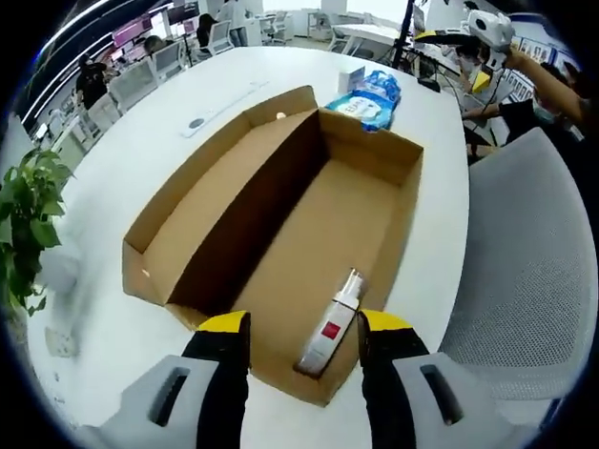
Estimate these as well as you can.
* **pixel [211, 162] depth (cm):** 29.7
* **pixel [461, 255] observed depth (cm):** 23.4
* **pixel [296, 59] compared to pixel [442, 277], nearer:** pixel [442, 277]
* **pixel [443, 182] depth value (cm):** 29.4
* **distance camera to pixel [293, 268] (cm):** 23.5
